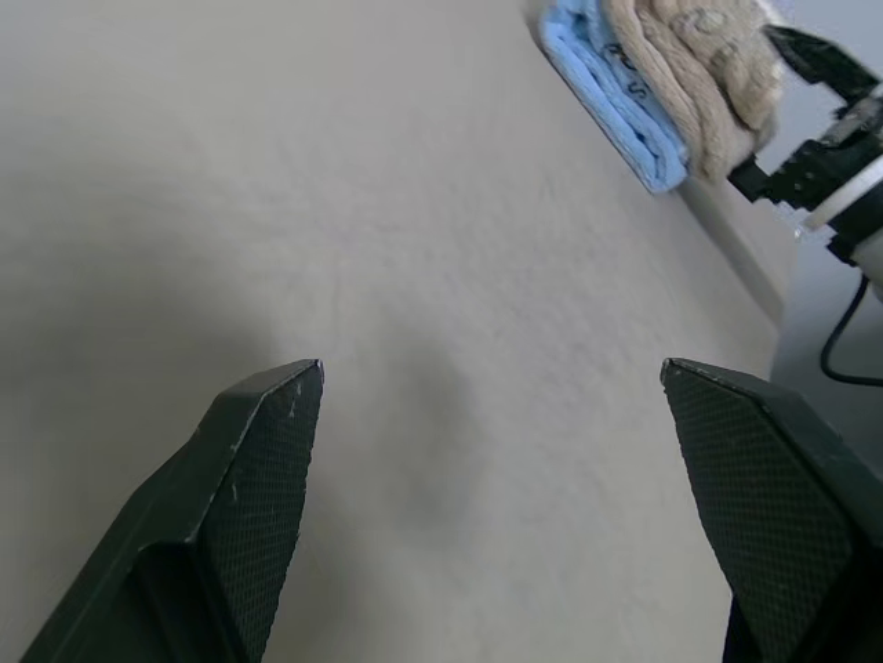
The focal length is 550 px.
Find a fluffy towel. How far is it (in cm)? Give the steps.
Pixel: (709, 65)
Edges: (655, 93), (761, 33)
Size in the image = √((761 − 655)² + (93 − 33)²) = 122 px
Real size ≈ 7.6 cm
Distance from the camera = focal length × real size / size in the image = 550 × 7.6 / 122 = 34.3 cm
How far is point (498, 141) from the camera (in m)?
0.254
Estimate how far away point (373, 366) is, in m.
0.143
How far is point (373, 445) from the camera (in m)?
0.131
